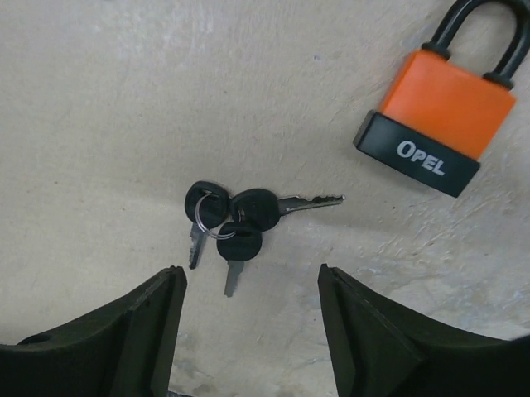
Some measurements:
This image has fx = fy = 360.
**Left or right: which way does the black-headed key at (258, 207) travel to reach the padlock in this shot?**
right

**What vertical direction in the picture is the black-headed key from the padlock, up or down?**
down

